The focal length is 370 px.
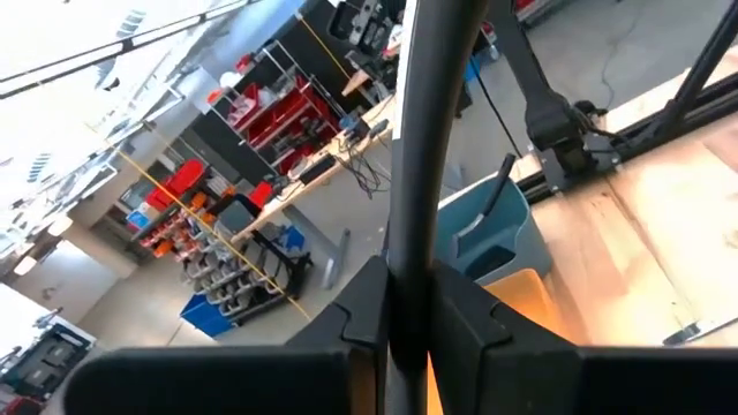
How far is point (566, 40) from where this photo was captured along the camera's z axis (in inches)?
128.74

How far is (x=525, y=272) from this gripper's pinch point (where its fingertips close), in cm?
50.0

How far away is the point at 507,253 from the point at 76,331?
589.7 cm

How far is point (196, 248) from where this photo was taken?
3.055m

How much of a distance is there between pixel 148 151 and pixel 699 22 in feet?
19.098

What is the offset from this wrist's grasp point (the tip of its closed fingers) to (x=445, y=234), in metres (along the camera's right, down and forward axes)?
(0.135, 0.027, 0.626)

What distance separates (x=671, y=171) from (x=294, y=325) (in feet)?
8.862

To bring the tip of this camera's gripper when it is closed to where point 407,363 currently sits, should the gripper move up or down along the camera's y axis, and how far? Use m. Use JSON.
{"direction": "down", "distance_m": 0.019}

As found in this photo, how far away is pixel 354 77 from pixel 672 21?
3.276 metres

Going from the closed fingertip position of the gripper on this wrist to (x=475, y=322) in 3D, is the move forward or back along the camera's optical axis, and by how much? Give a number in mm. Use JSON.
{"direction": "back", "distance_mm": 44}

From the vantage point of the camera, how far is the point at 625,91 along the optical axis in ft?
7.368

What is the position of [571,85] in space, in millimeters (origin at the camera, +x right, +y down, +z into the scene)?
(1456, -914, 2707)

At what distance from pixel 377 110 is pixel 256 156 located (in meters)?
3.437

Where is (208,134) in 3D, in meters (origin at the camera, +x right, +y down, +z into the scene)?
(-2.411, -1.128, 5.469)

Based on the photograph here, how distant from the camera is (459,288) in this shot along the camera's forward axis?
0.263 feet

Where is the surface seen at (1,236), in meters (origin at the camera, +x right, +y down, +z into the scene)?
(-4.293, 0.301, 4.290)

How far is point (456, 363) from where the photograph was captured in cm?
7.2

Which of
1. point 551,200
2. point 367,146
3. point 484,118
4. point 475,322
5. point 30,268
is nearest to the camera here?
point 475,322

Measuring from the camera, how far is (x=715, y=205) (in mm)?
504

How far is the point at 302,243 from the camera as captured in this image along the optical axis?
3849 millimetres

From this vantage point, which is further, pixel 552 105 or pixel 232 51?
pixel 232 51

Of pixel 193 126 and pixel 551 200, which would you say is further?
pixel 193 126

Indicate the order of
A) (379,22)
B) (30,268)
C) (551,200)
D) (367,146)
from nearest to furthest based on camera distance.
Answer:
(379,22) → (551,200) → (367,146) → (30,268)

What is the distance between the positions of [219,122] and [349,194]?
100.93 inches

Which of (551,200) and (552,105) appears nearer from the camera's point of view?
(552,105)

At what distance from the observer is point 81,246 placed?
189.06 inches

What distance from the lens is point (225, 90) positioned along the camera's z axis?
16.714 feet
